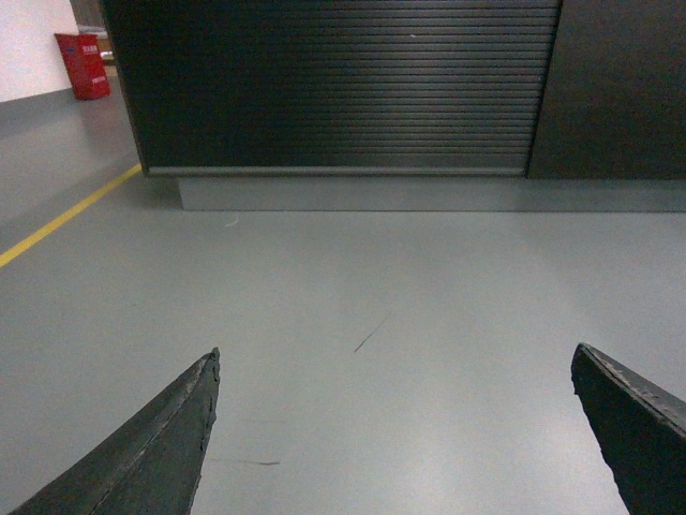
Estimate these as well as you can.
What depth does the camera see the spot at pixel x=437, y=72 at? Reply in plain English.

I'd say 1.40 meters.

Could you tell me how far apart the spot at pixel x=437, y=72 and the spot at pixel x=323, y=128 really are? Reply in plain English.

Around 0.42 meters.

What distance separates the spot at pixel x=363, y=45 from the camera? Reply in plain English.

I'd estimate 1.37 meters.

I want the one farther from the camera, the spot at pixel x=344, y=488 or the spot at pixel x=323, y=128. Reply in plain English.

The spot at pixel x=323, y=128 is the more distant one.

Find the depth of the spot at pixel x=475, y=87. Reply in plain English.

It's about 1.42 meters away.

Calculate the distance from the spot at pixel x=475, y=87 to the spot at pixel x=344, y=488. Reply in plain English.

roughly 1.27 meters

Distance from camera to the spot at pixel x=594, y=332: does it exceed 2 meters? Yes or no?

no

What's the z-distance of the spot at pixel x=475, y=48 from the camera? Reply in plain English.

I'd estimate 1.36 meters.

